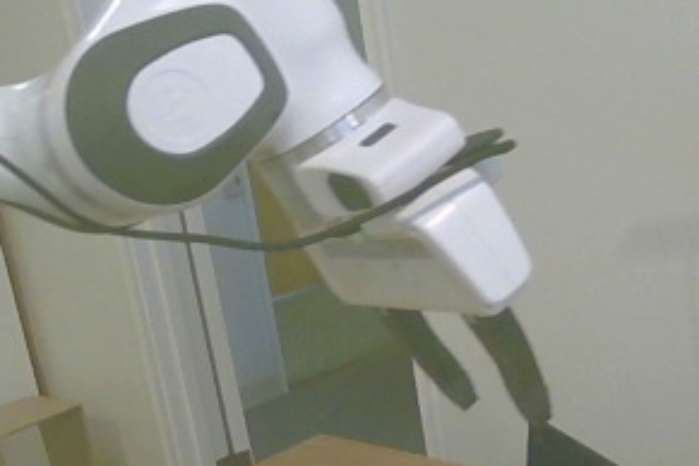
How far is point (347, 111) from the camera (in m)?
0.515
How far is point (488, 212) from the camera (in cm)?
50.3
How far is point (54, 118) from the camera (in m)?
0.454
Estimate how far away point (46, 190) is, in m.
0.514
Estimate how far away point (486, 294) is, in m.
0.505
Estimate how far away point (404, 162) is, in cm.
48.7
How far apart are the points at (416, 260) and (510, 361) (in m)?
0.085
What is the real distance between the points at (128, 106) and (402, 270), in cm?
18.2
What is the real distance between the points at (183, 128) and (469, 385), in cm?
28.8
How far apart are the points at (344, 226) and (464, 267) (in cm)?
9.3
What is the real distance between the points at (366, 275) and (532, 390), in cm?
12.8
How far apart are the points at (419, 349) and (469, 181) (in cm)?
17.1
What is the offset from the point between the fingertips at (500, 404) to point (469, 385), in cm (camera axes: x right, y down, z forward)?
-2.1, -1.1, 3.4
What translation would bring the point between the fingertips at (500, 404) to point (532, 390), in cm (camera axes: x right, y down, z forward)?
1.7, -1.3, -4.9
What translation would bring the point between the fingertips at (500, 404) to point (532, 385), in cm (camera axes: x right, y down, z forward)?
1.7, -1.6, -5.0
